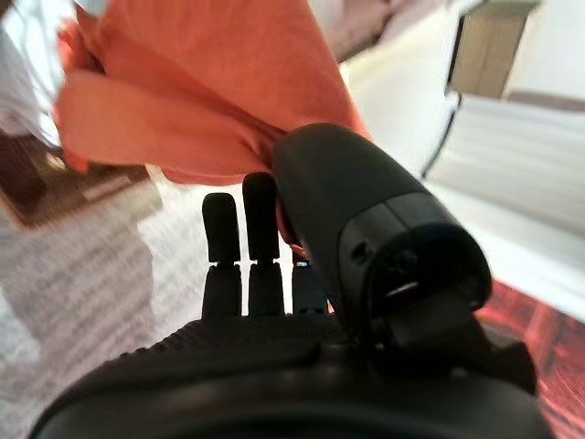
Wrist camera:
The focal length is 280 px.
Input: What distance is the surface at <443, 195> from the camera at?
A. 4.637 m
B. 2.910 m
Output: B
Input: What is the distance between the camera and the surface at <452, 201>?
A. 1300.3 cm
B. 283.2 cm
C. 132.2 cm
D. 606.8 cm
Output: B
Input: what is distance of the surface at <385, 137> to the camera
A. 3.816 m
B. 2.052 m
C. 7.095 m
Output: B
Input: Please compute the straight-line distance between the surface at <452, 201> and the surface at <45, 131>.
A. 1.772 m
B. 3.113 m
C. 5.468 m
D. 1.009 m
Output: B
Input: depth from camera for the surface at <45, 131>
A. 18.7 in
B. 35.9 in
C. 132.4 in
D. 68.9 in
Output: A
